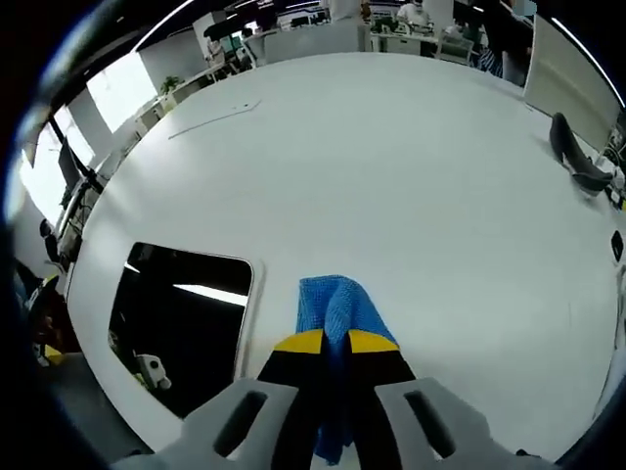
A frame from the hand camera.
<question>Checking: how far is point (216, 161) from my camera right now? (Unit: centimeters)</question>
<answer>about 24.9 cm</answer>
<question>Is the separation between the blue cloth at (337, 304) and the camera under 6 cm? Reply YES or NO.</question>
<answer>NO</answer>
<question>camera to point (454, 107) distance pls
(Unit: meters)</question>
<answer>about 0.265 m</answer>
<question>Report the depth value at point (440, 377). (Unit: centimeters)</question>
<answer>about 9.7 cm</answer>
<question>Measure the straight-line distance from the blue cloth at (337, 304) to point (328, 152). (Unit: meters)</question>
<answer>about 0.168 m</answer>
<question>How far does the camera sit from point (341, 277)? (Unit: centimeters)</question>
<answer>about 12.3 cm</answer>
